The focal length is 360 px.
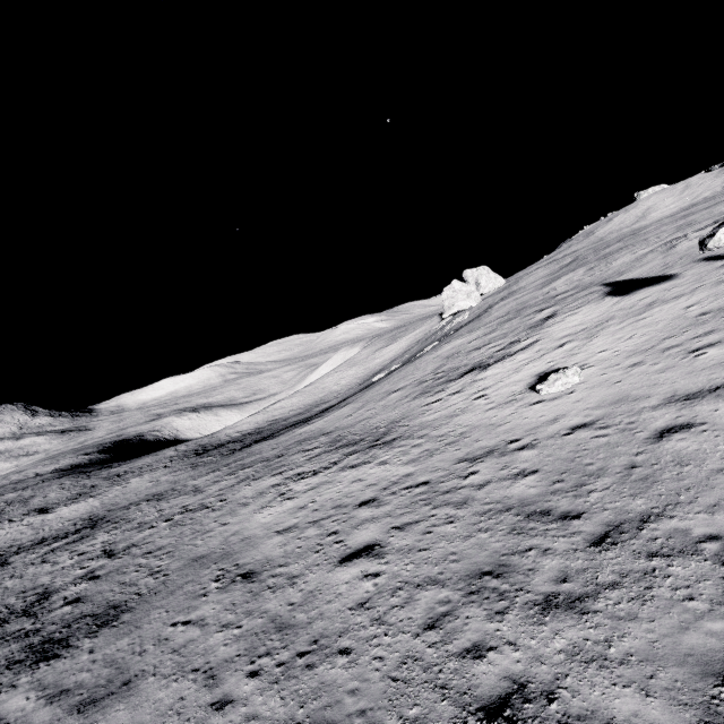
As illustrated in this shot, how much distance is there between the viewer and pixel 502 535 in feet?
30.9

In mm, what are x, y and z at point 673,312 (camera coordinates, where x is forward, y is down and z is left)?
(17203, -2339, -14811)

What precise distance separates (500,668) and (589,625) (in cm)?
175

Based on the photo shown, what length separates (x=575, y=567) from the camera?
25.0 ft

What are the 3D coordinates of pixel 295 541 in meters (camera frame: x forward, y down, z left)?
(13.89, 6.88, 2.54)

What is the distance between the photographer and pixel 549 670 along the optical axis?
19.7 feet

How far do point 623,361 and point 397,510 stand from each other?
1149 cm

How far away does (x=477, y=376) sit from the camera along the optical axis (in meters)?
23.0

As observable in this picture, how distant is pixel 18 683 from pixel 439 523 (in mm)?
14642

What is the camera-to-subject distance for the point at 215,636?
10375 mm

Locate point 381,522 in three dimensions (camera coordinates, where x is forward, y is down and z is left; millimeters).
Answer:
(12555, 5552, -687)

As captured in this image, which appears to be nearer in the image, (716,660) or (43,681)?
(716,660)

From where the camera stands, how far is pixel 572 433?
40.7ft

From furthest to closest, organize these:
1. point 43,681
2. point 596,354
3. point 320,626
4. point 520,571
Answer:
point 596,354, point 43,681, point 320,626, point 520,571

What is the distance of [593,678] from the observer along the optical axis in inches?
222

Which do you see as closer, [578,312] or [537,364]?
[537,364]

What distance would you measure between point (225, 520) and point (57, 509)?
42.0 metres

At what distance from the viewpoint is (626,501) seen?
8.69 m

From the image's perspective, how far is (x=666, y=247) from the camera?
2877 centimetres

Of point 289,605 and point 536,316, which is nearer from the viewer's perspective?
point 289,605

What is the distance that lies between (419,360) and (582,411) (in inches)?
936

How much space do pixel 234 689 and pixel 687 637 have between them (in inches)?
354

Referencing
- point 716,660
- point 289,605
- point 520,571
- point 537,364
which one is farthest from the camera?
point 537,364
